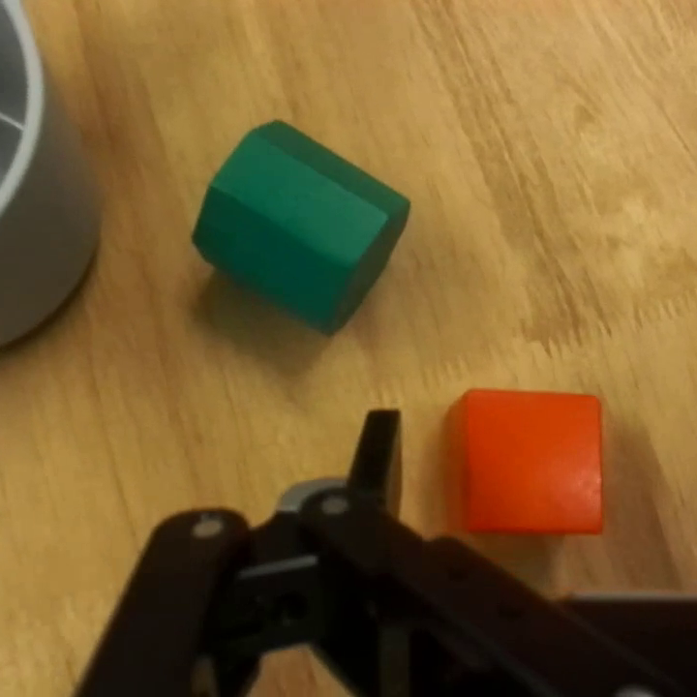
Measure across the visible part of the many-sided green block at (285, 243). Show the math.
Real size: about 3.7 cm
Edge pixels: (256, 292), (339, 157)
Size in the image = sqrt((339 - 256)^2 + (292 - 157)^2) = 158 px
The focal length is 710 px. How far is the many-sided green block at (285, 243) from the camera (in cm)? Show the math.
Depth = focal length * real size / size in the image = 710 * 3.7 / 158 = 16.6 cm
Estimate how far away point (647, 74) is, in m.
0.223
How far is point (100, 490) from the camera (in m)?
0.174
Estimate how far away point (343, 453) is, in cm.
18.5
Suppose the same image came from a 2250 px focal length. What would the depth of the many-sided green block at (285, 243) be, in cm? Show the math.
Depth = focal length * real size / size in the image = 2250 * 3.7 / 158 = 52.7 cm
